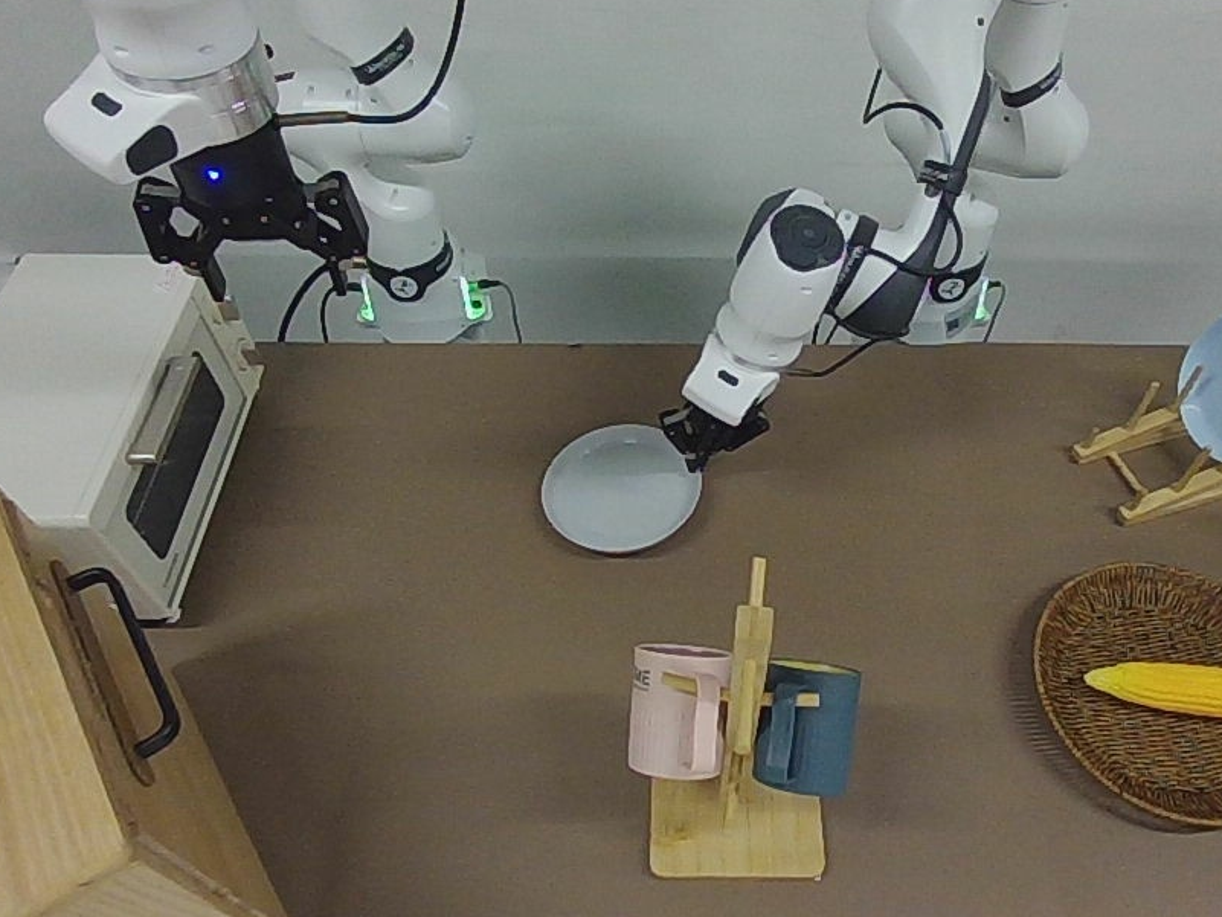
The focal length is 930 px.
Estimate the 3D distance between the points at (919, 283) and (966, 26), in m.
0.220
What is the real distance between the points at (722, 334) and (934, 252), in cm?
21.6
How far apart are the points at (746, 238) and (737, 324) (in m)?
0.084
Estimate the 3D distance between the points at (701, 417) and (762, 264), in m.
0.218
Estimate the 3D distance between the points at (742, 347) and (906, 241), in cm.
18.6
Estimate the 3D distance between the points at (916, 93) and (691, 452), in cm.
43.0
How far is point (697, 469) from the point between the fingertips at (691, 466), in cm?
1.3
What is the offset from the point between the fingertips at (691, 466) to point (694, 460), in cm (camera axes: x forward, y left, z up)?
-2.8, -0.3, 0.6
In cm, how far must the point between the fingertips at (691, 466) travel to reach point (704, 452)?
3.7
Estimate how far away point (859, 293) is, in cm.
89.0
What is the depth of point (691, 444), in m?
1.052
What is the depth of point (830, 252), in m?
0.811
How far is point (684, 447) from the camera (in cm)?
104.0
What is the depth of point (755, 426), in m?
1.046
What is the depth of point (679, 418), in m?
1.004
